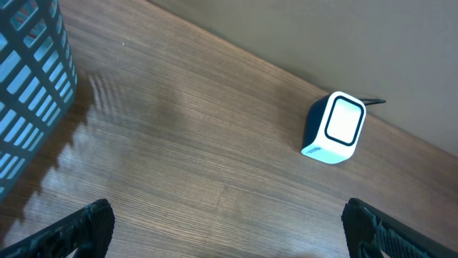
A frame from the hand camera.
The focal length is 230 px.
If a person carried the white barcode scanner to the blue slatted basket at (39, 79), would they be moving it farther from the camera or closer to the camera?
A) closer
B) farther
A
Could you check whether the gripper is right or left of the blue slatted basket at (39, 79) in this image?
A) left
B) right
B
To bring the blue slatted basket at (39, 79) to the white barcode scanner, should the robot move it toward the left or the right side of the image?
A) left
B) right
B
